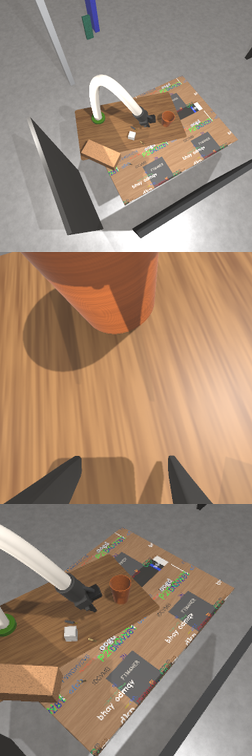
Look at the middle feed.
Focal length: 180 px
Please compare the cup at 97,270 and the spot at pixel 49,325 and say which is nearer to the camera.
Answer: That's the cup at 97,270.
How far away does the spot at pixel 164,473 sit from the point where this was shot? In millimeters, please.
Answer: The camera is 98 mm from the spot at pixel 164,473.
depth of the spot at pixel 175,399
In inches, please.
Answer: Roughly 4.3 in from the viewpoint.
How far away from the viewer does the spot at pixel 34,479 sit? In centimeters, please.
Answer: Roughly 11.3 cm.
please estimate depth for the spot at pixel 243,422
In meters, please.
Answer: The camera is 0.097 m from the spot at pixel 243,422.
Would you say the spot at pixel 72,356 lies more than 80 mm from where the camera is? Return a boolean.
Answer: true
